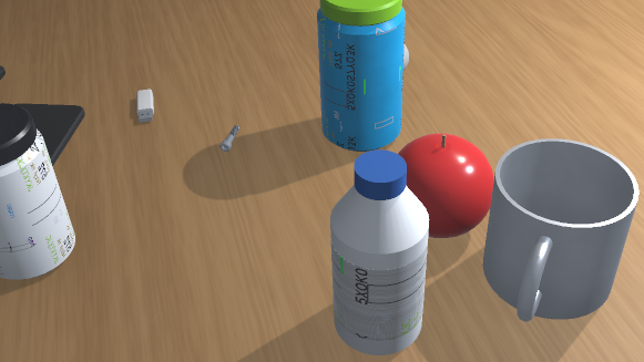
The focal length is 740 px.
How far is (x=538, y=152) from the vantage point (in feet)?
1.692

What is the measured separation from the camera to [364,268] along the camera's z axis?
17.04 inches

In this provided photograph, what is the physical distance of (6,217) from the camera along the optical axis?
0.499 m

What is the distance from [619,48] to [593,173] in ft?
1.030

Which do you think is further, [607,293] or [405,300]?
[607,293]

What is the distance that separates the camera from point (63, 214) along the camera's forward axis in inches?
21.29

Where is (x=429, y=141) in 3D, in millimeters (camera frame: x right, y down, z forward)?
(79, -29, 536)

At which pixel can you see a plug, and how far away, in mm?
(144, 105), 699 mm

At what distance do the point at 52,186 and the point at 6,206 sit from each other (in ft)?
0.119

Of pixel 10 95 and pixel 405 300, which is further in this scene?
pixel 10 95

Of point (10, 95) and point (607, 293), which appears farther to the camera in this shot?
point (10, 95)

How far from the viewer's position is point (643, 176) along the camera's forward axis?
0.608 meters

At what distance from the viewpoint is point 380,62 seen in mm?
586

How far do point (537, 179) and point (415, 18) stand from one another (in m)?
0.358

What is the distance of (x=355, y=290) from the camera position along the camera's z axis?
17.67 inches

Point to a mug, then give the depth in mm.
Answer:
(569, 249), 457 mm

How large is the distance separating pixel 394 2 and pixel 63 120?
331 mm

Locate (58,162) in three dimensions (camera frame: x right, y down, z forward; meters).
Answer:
(-0.232, -0.017, 0.652)

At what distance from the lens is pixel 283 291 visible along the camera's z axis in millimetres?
527
